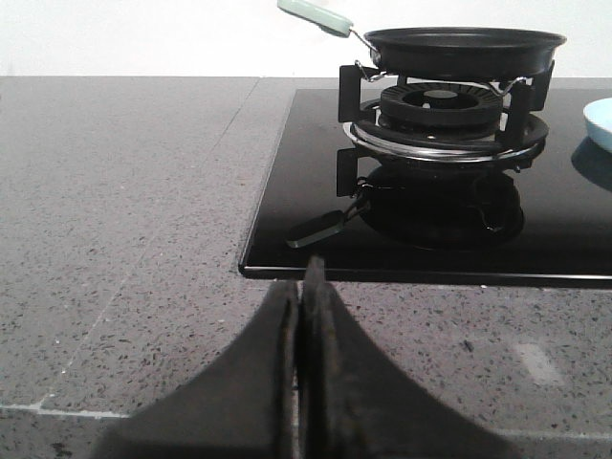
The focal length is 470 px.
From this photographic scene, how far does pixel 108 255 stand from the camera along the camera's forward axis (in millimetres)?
269

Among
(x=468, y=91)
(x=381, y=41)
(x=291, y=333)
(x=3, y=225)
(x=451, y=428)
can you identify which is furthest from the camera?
(x=468, y=91)

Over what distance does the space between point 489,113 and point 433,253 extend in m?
0.187

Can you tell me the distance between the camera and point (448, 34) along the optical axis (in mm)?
484

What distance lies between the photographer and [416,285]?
24.0cm

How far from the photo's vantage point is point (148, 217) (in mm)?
311

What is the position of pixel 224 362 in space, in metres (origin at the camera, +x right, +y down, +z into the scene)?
(-0.014, 0.025, 0.077)

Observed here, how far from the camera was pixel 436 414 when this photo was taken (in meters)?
0.064

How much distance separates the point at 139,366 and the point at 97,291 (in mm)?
64

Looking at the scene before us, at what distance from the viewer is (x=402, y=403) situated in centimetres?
6.7

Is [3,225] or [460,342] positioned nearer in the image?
[460,342]

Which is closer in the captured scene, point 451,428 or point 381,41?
point 451,428

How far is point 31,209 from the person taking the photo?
322 mm

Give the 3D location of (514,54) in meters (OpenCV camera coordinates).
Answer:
(0.150, -0.111, 0.341)

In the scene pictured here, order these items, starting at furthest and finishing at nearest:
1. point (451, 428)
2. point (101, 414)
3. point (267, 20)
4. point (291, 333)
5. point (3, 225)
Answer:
1. point (267, 20)
2. point (3, 225)
3. point (101, 414)
4. point (291, 333)
5. point (451, 428)

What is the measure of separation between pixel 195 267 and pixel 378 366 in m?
0.194

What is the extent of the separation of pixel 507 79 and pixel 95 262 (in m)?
0.313

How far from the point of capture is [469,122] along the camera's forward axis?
39.2cm

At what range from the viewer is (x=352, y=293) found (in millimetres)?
234

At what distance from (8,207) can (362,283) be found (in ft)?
0.833

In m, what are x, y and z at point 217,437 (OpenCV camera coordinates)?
(-0.010, 0.026, 0.055)

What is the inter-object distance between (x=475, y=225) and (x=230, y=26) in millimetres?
521
